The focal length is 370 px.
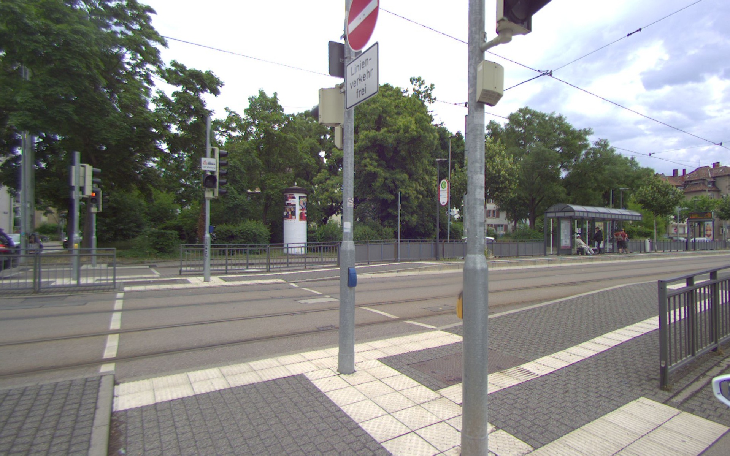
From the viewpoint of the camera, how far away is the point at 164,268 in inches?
546

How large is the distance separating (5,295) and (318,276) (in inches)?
275

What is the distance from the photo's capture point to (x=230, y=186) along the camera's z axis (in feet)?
74.3

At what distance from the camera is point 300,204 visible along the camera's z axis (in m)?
22.5

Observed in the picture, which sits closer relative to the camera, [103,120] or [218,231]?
[103,120]

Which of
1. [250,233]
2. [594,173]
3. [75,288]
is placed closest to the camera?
[75,288]

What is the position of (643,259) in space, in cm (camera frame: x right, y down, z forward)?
(1468, 145, 1992)

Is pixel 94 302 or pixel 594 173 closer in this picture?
pixel 94 302

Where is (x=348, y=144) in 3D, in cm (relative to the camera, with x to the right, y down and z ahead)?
(-20, -85, 384)

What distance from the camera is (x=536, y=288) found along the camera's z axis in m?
9.68

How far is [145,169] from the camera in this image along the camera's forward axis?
24.5m

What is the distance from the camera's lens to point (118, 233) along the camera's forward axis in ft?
90.2

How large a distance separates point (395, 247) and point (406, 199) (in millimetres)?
10809

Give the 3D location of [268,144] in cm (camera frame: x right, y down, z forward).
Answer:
(-808, -675, 3043)

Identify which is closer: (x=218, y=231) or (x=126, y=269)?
(x=126, y=269)

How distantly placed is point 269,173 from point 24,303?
2140 centimetres

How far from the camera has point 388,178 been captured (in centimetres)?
2542

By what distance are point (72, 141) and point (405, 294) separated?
17.3 metres

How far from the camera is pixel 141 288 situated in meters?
8.98

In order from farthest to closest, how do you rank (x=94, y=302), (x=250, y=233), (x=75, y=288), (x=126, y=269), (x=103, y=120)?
(x=250, y=233), (x=103, y=120), (x=126, y=269), (x=75, y=288), (x=94, y=302)

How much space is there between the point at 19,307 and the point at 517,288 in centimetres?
1064

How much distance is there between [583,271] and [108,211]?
30.6 metres

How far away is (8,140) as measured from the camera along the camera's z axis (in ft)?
65.6
